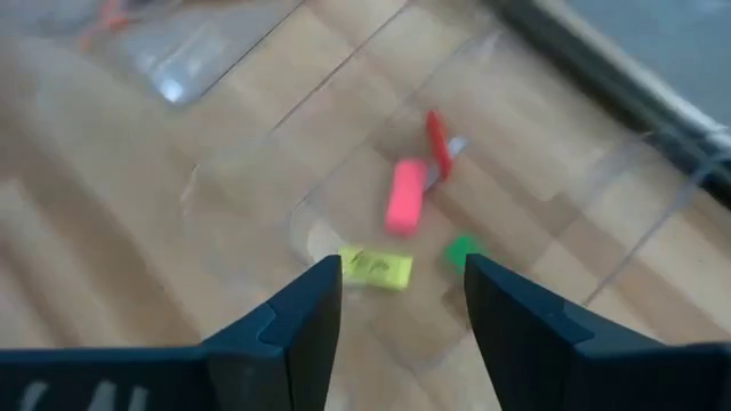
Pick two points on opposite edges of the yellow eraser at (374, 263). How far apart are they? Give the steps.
Real size ≈ 2.4 cm
Endpoints: (371, 285), (376, 252)
Apparent size = sqrt((376 - 371)^2 + (285 - 252)^2) = 33 px
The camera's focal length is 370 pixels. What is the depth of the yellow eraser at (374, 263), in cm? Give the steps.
Depth = focal length * real size / apparent size = 370 * 2.4 / 33 = 26.9 cm
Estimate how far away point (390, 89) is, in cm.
28.2
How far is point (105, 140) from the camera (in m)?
0.288
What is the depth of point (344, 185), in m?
0.270
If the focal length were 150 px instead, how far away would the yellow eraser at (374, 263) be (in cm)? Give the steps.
Depth = focal length * real size / apparent size = 150 * 2.4 / 33 = 10.9 cm
